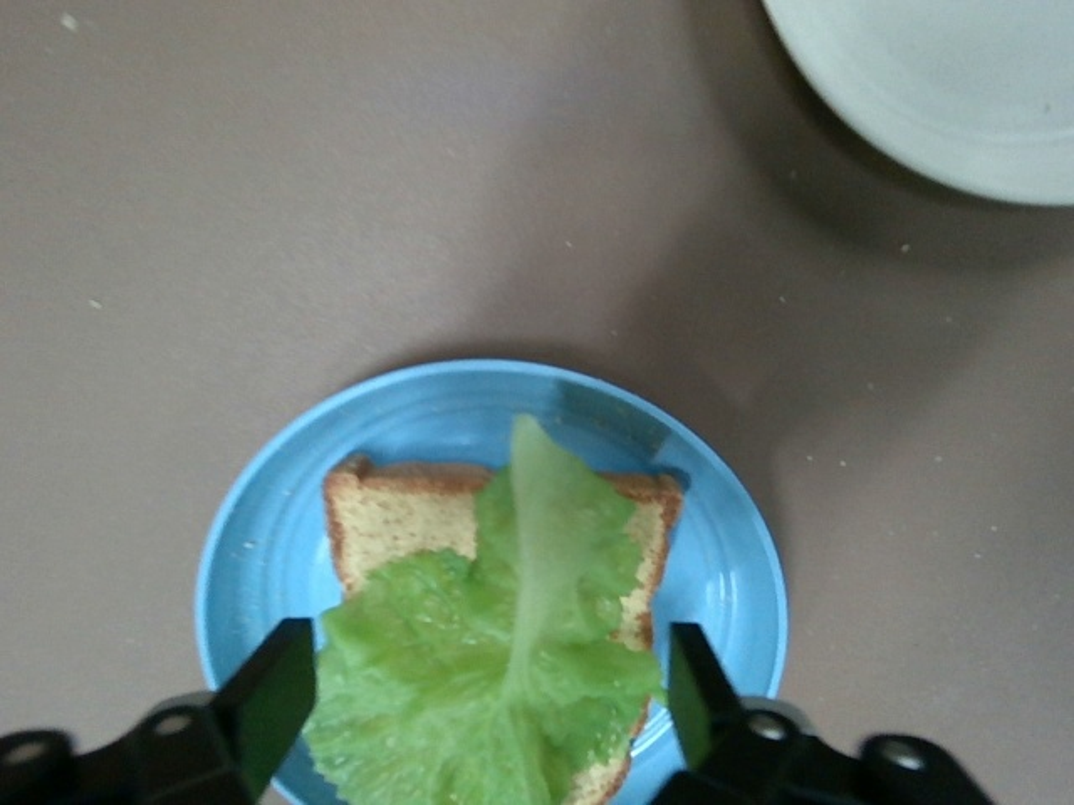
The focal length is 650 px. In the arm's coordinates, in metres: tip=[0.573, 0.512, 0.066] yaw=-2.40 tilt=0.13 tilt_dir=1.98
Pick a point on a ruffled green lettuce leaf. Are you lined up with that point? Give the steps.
Ruffled green lettuce leaf: pixel (505, 656)
Going straight down, the gripper lands at: (498, 641)
Gap right in the picture ≈ 0.003 m
Gap up in the picture ≈ 0.004 m
Picture right, in the arm's axes = (cos(yaw), sin(yaw)) = (cos(-2.40), sin(-2.40)) = (-0.737, -0.675)
Picture up, in the arm's axes = (-sin(yaw), cos(yaw)) = (0.675, -0.737)
Move = gap right * picture right + gap up * picture up = 0.003 * (-0.737, -0.675) + 0.004 * (0.675, -0.737) = (0.000, -0.005) m
New position = tip + move = (0.573, 0.512) + (0.000, -0.005) = (0.573, 0.507) m
Distance to move = sqrt(0.000^2 + (-0.005)^2) = 0.005 m
Lined up (within 0.02 m)? 0.005 < 0.02, so yes
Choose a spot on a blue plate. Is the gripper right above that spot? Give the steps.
Blue plate: pixel (271, 537)
Going straight down, the gripper lands at: (498, 641)
Gap right in the picture ≈ -0.082 m
Gap up in the picture ≈ 0.003 m
Picture right, in the arm's axes = (cos(yaw), sin(yaw)) = (cos(-2.40), sin(-2.40)) = (-0.737, -0.675)
Picture up, in the arm's axes = (-sin(yaw), cos(yaw)) = (0.675, -0.737)
Move = gap right * picture right + gap up * picture up = -0.082 * (-0.737, -0.675) + 0.003 * (0.675, -0.737) = (0.062, 0.053) m
New position = tip + move = (0.573, 0.512) + (0.062, 0.053) = (0.635, 0.565) m
Distance to move = sqrt(0.062^2 + 0.053^2) = 0.082 m
Lined up (within 0.02 m)? 0.082 >= 0.02, so no
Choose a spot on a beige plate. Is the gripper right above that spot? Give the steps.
Beige plate: pixel (940, 86)
Going straight down, the gripper lands at: (498, 641)
Gap right in the picture ≈ 0.125 m
Gap up in the picture ≈ 0.141 m
Picture right, in the arm's axes = (cos(yaw), sin(yaw)) = (cos(-2.40), sin(-2.40)) = (-0.737, -0.675)
Picture up, in the arm's axes = (-sin(yaw), cos(yaw)) = (0.675, -0.737)
Move = gap right * picture right + gap up * picture up = 0.125 * (-0.737, -0.675) + 0.141 * (0.675, -0.737) = (0.003, -0.188) m
New position = tip + move = (0.573, 0.512) + (0.003, -0.188) = (0.576, 0.324) m
Distance to move = sqrt(0.003^2 + (-0.188)^2) = 0.188 m
Lined up (within 0.02 m)? 0.188 >= 0.02, so no
